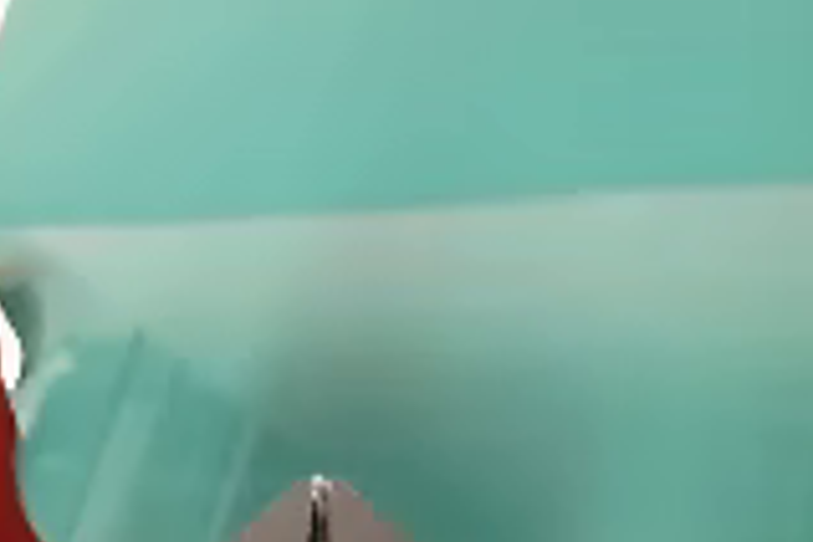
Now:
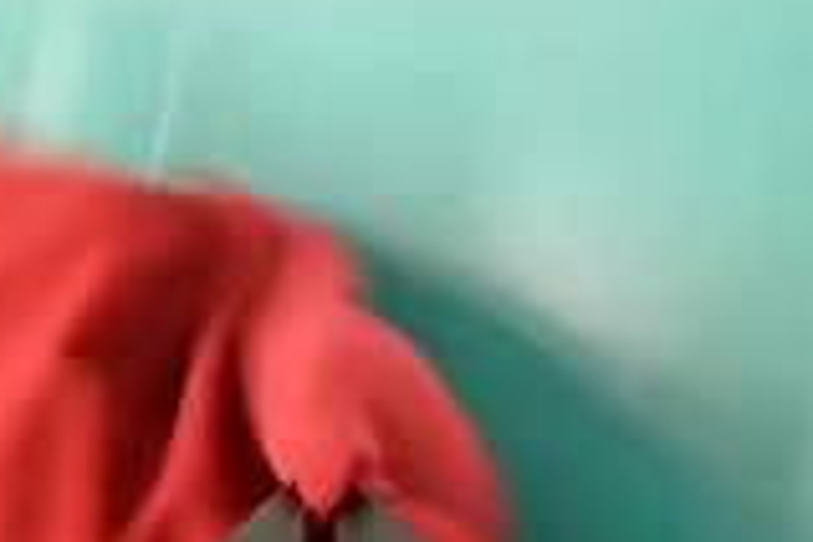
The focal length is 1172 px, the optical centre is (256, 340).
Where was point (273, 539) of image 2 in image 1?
on the gripper
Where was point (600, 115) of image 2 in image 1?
out of view
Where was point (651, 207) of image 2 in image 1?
out of view
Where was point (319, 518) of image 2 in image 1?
on the gripper
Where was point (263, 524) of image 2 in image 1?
on the gripper
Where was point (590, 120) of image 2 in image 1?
out of view
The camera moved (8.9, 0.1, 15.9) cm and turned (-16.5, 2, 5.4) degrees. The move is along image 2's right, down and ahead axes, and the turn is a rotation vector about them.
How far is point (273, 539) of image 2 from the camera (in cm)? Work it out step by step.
Same point in image 1: it moves with the camera, so can't triangulate
Depth by eye ≈ 14.3 cm
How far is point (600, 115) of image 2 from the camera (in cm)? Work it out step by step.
Same point in image 1: out of view, so can't triangulate
Depth by eye ≈ 42.1 cm
